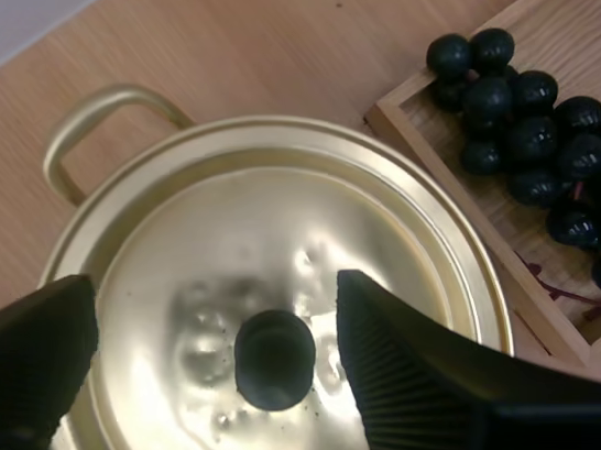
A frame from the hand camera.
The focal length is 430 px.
Is the knob more than 6 centimeters in width? Answer yes or no.
No
Distance of the knob from the lens?
12.4 centimeters
